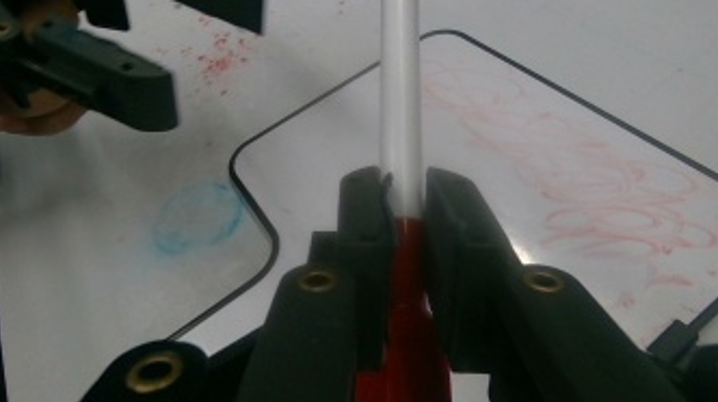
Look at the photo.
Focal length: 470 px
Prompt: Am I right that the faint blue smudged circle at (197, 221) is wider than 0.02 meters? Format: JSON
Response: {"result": true}

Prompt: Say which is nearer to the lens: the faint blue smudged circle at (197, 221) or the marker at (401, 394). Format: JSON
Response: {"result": "marker"}

